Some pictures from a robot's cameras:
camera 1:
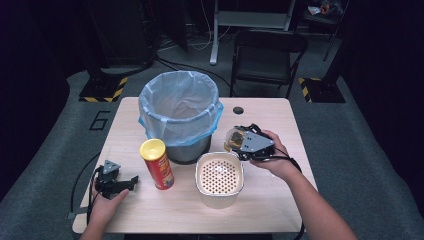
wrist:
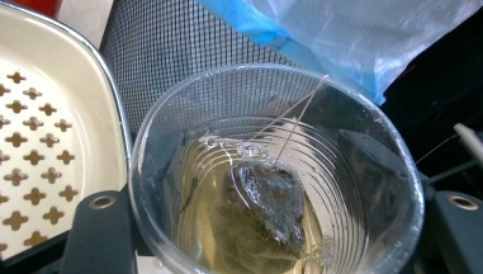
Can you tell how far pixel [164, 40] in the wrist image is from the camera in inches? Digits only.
7.9
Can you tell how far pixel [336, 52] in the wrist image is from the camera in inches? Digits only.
6.1
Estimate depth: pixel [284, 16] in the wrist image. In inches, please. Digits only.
5.2
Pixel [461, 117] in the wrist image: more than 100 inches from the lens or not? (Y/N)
N.
